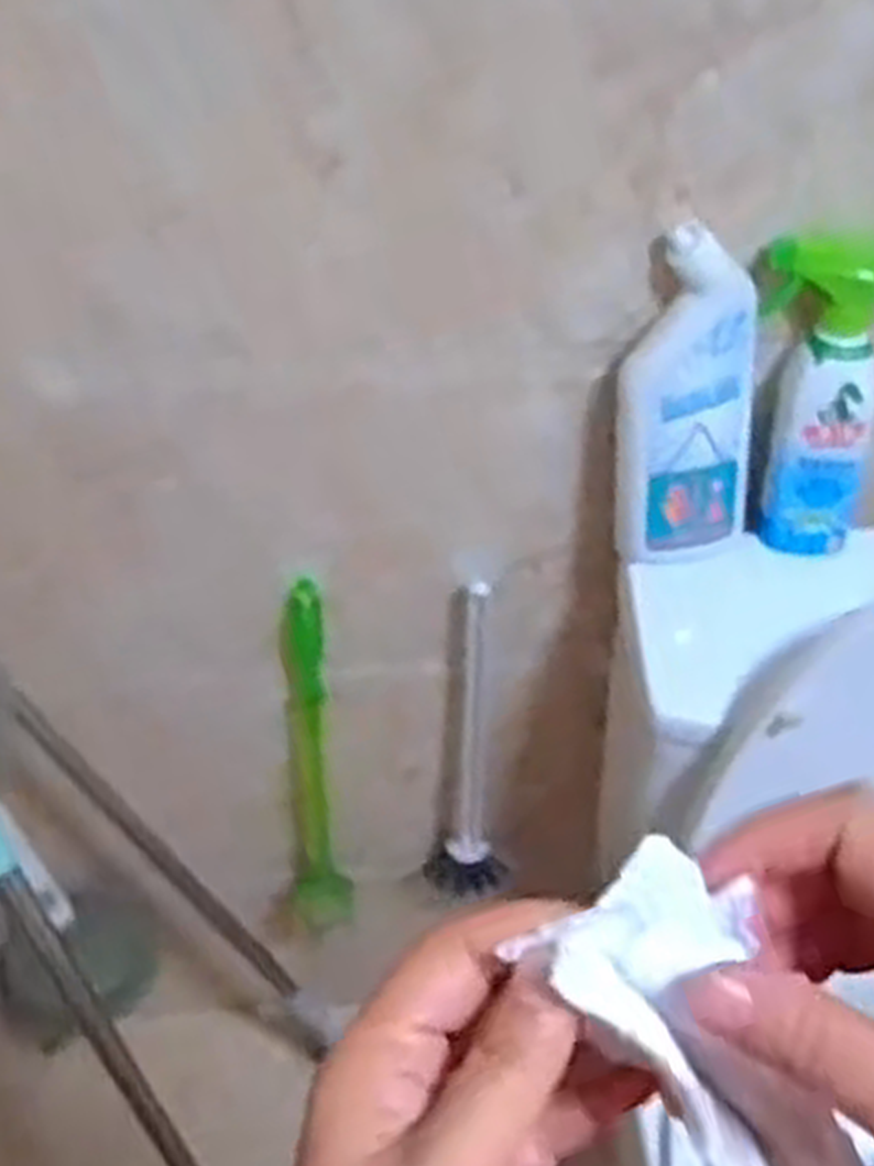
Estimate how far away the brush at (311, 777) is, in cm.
122.9
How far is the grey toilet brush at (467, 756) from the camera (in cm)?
124.1
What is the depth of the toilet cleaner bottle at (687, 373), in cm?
96.5
